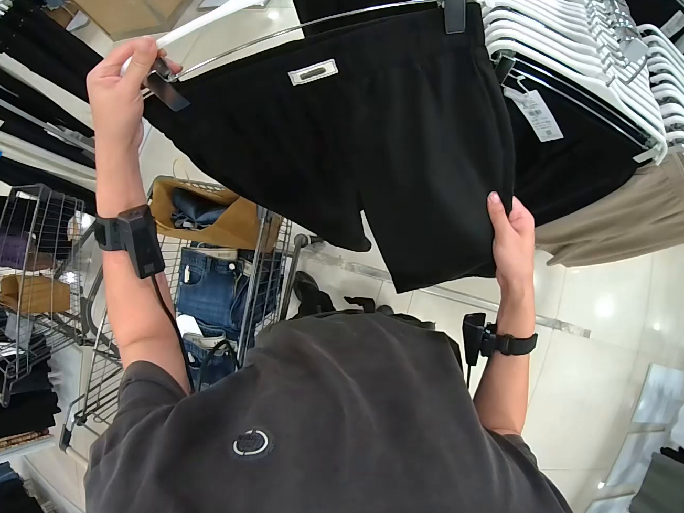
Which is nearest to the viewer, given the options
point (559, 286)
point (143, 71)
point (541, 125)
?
point (143, 71)

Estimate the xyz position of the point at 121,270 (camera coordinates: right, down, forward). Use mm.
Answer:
(-228, 14, 277)

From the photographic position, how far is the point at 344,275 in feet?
4.794

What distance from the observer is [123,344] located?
0.946ft

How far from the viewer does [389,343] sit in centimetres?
39.0

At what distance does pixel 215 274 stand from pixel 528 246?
32.47 inches

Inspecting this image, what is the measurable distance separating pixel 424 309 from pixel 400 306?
119 millimetres

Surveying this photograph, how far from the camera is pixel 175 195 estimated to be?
781 mm

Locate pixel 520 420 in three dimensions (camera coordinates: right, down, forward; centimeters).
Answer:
(25.6, 23.0, 36.1)

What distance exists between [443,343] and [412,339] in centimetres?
5.1

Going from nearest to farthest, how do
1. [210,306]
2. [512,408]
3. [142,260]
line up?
1. [142,260]
2. [512,408]
3. [210,306]

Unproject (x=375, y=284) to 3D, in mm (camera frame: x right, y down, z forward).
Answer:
(157, 129, 1479)

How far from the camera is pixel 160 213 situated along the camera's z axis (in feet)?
2.516

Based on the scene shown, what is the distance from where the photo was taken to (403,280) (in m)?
0.641

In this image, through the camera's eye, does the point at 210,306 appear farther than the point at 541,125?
Yes

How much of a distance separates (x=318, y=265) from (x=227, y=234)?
822mm

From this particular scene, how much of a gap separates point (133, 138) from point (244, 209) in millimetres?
460

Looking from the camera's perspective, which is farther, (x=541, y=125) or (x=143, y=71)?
(x=541, y=125)

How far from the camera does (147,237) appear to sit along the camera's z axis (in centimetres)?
25.4

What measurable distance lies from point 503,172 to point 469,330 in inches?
7.91

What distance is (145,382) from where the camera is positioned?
24.0 centimetres

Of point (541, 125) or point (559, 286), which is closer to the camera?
point (541, 125)

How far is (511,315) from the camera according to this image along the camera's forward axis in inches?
14.30
